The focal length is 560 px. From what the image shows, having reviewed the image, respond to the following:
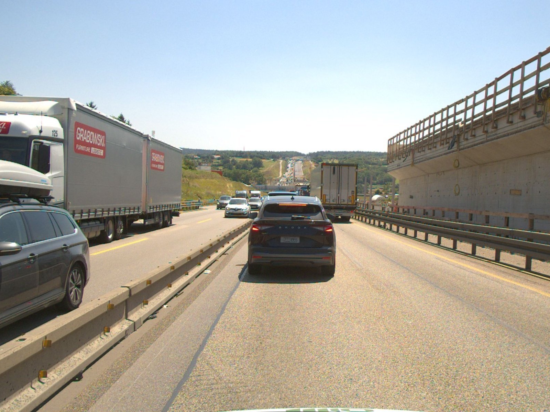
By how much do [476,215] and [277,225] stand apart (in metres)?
20.3

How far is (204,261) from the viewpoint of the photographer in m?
12.4

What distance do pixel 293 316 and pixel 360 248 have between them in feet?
37.3

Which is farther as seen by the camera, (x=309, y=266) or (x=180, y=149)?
(x=180, y=149)

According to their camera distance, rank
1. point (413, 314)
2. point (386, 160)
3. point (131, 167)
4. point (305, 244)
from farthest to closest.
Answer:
point (386, 160) → point (131, 167) → point (305, 244) → point (413, 314)

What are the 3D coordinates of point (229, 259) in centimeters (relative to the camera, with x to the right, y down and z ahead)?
(-118, 132, 1441)

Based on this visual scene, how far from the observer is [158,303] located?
7.73 meters

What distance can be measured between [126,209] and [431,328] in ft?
52.0

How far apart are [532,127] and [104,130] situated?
14668 mm

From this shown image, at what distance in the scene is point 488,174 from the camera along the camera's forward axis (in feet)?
86.8

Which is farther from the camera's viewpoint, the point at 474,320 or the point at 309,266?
the point at 309,266

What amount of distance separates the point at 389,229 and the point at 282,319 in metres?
24.0

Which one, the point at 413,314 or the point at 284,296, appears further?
the point at 284,296

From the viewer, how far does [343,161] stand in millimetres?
39338

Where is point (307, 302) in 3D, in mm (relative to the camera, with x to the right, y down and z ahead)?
(492, 1402, 8385)

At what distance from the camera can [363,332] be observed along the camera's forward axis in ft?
21.4

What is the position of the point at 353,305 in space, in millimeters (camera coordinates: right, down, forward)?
(1163, 1418, 8223)

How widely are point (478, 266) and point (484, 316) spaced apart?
6.23 meters

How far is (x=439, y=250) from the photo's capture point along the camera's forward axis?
18279 millimetres

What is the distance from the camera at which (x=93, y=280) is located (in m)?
8.57

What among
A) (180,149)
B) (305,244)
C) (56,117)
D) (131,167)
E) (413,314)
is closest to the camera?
(413,314)

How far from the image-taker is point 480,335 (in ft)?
20.7

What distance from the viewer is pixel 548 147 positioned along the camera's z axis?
20023mm
